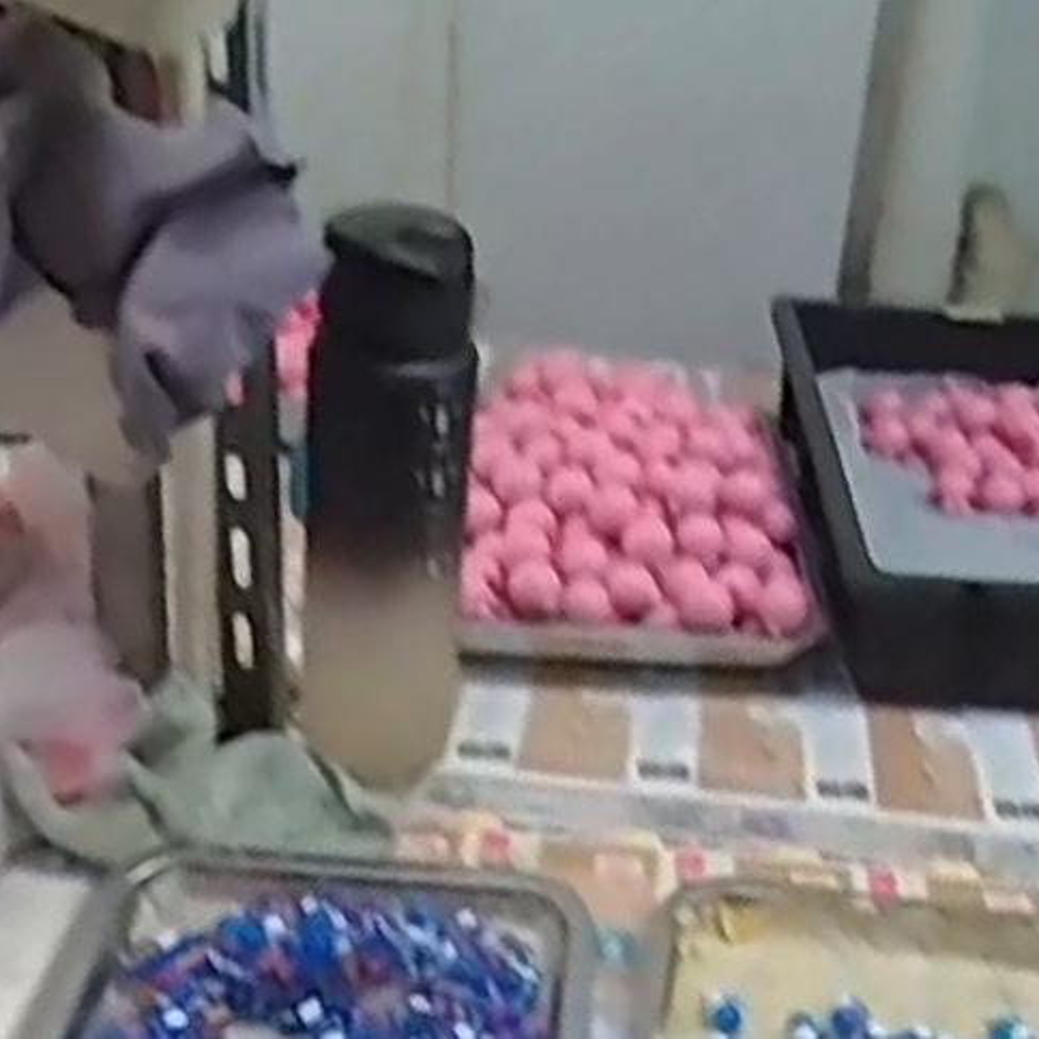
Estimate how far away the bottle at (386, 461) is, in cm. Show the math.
Endpoints: (397, 202), (379, 790)
Actual size: about 28.1 cm
Apparent size = sqrt((397 - 379)^2 + (790 - 202)^2) = 588 px
Focal length: about 1560 px
Depth = focal length * actual size / apparent size = 1560 * 28.1 / 588 = 74.6 cm
